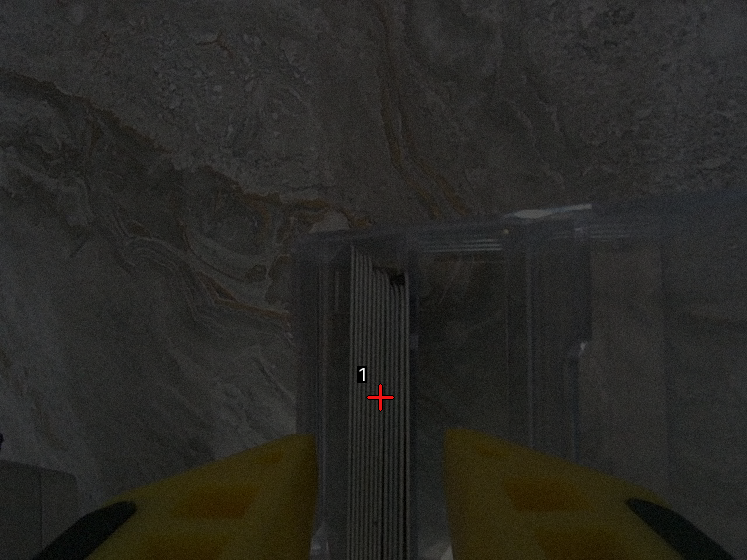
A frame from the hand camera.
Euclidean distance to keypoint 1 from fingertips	1.1 inches.
